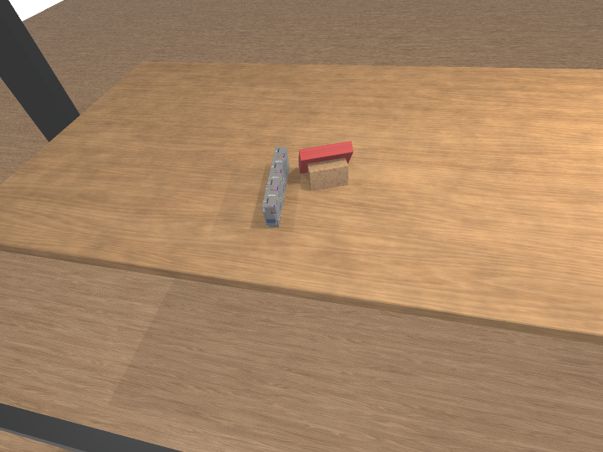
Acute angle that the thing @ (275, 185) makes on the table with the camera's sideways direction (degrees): 85°
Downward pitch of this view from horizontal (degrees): 48°
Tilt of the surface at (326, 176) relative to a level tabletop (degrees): 90°
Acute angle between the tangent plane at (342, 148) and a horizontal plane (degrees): 34°
